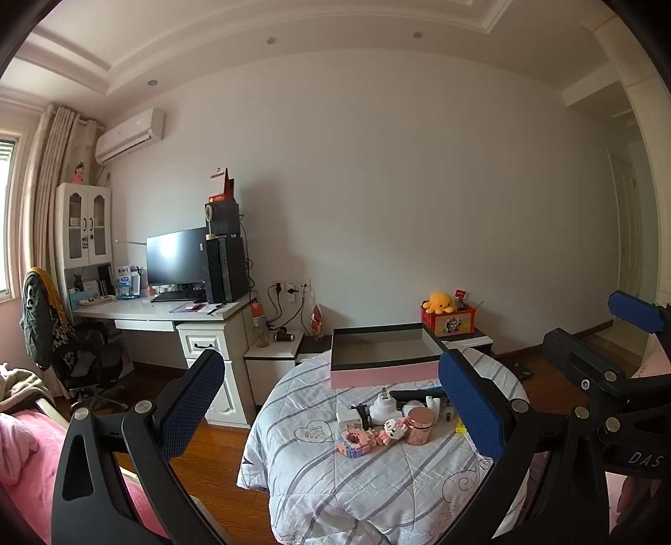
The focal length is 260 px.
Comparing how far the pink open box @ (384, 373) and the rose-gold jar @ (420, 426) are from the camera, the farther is the pink open box.
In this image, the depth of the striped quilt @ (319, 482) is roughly 0.28m.
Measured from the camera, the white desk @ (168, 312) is 1.22m away.
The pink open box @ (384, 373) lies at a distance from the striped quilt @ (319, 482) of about 0.29m.
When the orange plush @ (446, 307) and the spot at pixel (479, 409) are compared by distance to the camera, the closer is the spot at pixel (479, 409).
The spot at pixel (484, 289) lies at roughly 1.62m from the camera.
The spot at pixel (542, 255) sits 1.56m from the camera.
